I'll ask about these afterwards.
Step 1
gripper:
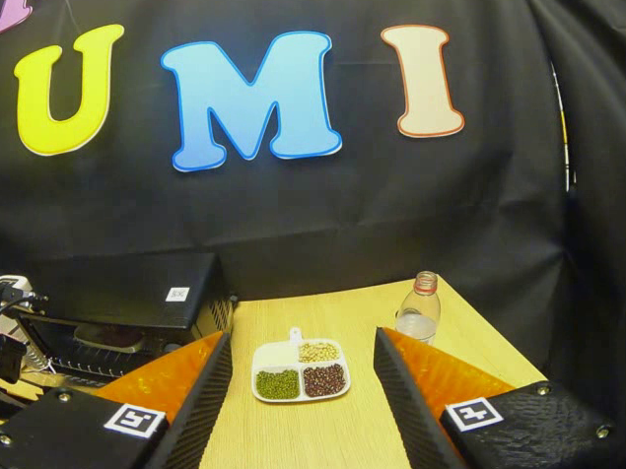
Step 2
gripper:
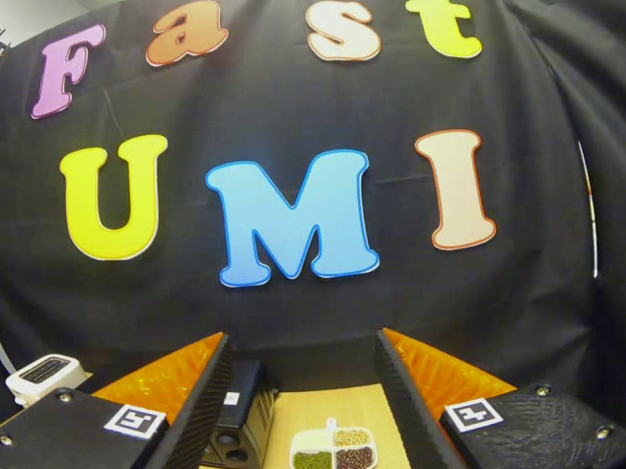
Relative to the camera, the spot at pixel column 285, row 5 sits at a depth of 59.2 cm.
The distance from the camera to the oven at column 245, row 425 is 38.9 cm.
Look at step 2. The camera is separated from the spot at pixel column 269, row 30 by 59.2 cm.
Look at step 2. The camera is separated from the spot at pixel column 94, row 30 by 55.8 cm.
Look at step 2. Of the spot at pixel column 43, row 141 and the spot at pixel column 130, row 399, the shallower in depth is the spot at pixel column 130, row 399.
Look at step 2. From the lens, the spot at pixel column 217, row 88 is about 59.6 cm away.
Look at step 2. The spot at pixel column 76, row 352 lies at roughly 59.3 cm from the camera.
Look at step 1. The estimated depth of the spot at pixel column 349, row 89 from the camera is 54.1 cm.
